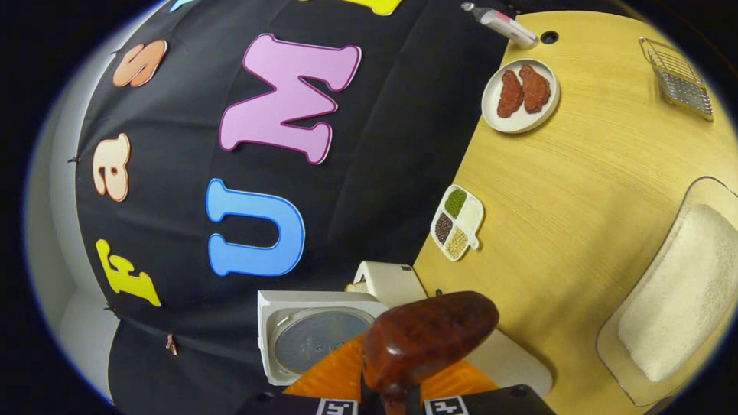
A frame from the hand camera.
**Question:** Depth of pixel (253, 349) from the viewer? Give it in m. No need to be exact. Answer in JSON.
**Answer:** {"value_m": 0.80}

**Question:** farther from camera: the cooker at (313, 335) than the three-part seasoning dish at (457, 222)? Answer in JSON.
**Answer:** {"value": false}

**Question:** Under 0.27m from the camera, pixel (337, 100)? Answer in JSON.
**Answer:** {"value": false}

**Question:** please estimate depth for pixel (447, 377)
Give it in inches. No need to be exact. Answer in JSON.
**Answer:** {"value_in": 3}

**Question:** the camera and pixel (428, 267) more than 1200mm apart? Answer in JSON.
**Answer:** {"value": false}

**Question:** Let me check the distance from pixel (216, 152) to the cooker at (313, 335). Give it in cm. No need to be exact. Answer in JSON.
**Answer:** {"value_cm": 57}

